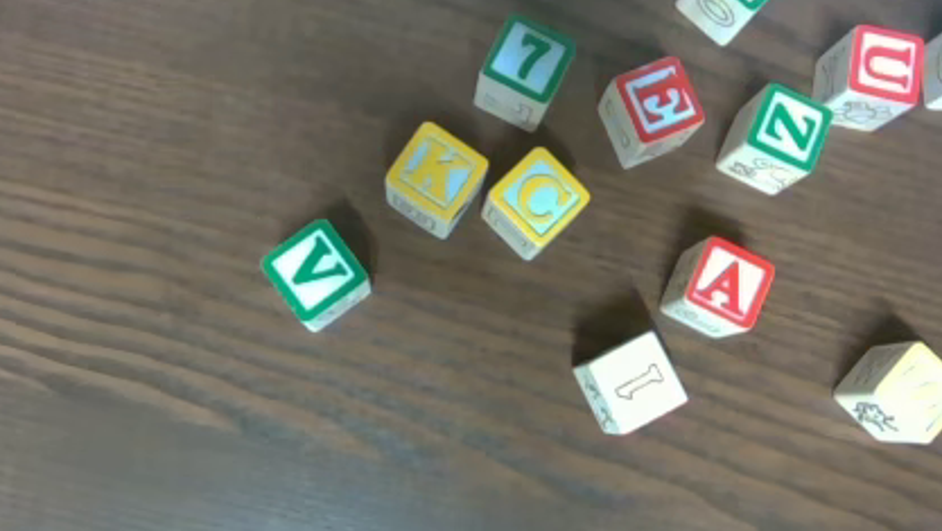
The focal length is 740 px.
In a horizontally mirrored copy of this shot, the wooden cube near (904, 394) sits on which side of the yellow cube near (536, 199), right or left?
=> left
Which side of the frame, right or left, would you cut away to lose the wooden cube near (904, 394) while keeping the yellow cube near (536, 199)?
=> right
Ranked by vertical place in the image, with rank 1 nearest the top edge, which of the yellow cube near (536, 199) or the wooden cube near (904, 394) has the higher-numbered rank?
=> the wooden cube
